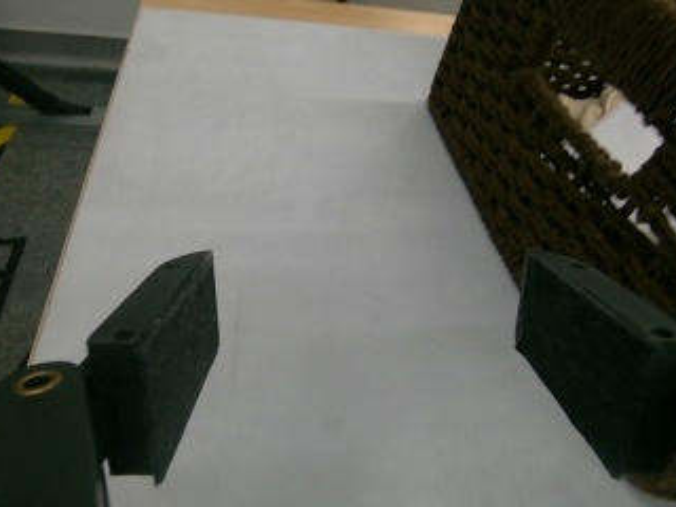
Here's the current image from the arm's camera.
**Question:** Could you check if pixel (444, 421) is closer to the camera than 8.1 centimetres?
**Answer:** no

**Question:** Tell me: pixel (567, 385) or pixel (243, 191), which is nearer the camera?
**Answer:** pixel (567, 385)

**Question:** Checking: how far is pixel (60, 41) from my camera right now? Give it in cm. No need to be exact.
**Answer:** about 132 centimetres

**Question:** From the camera's point of view, how much farther is pixel (127, 94) than pixel (374, 246)? Give it in cm. No need to be exact.
**Answer:** about 5 centimetres

**Question:** What is the true 3D distance from pixel (444, 421) to pixel (60, 41)? Give it in cm. No need to be exact.
**Answer:** about 159 centimetres

